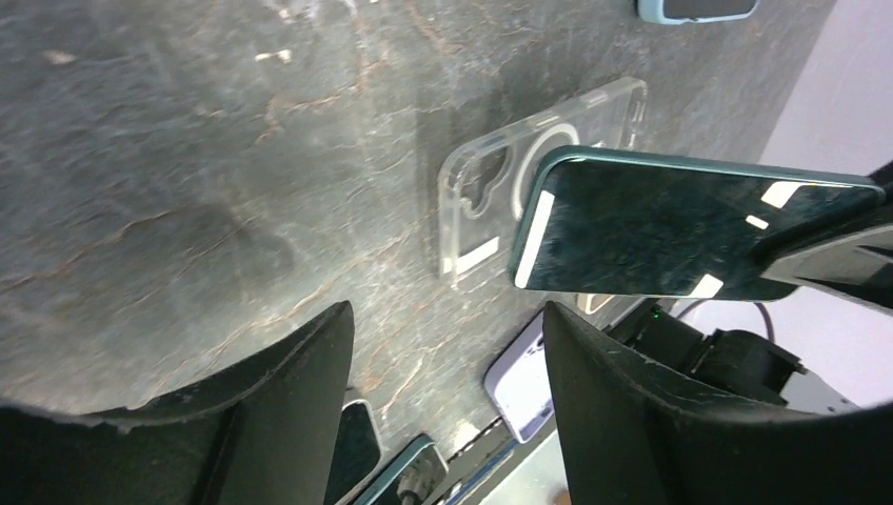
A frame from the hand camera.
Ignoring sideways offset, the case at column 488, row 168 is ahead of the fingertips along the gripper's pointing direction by 7.8 cm.
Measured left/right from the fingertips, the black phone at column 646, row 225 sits 7.8 cm right.
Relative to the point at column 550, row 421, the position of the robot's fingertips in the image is higher.
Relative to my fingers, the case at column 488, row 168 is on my right.
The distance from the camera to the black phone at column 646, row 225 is 18.0 cm.
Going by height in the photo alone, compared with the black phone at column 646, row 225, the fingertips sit lower.
